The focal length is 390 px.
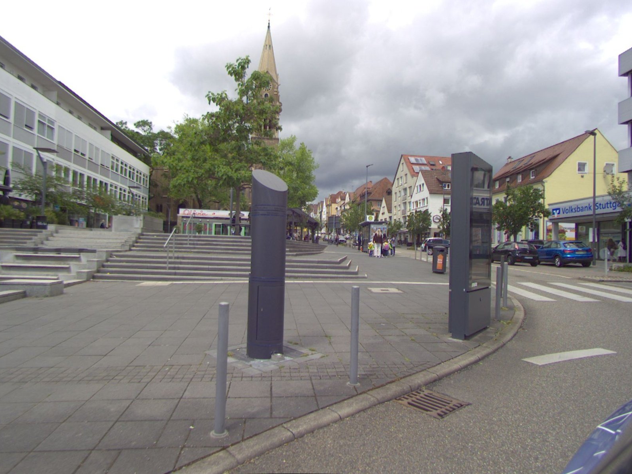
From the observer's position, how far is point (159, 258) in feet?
43.8

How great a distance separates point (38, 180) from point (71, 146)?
469 inches

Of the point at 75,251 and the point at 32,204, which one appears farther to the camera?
the point at 32,204

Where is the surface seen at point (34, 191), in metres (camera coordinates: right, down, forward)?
(-19.80, -3.05, 26.55)

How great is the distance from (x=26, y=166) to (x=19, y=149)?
4.56ft

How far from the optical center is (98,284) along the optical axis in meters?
10.9

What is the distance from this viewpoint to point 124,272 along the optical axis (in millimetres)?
12256

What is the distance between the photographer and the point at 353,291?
33.4 feet

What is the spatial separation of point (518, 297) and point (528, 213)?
881 inches

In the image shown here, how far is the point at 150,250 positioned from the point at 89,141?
108ft

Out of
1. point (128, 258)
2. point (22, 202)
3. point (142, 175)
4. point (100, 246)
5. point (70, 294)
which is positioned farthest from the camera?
point (142, 175)

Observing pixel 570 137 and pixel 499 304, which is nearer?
pixel 499 304

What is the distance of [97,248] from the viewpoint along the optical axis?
14843 millimetres

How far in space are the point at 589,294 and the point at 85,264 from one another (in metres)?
14.6

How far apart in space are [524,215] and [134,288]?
28.1 m

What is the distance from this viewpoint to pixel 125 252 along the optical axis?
14.4 metres

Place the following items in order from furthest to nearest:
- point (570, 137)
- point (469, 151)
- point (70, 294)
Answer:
point (570, 137), point (70, 294), point (469, 151)

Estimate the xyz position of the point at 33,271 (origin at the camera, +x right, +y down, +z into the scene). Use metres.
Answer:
(-8.93, 1.04, 11.94)

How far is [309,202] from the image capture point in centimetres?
6792

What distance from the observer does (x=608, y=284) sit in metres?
12.8

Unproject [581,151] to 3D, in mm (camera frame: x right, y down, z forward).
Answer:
(27892, -8650, 42860)

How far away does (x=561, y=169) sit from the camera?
42603 millimetres

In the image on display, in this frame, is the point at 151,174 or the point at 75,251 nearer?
the point at 75,251
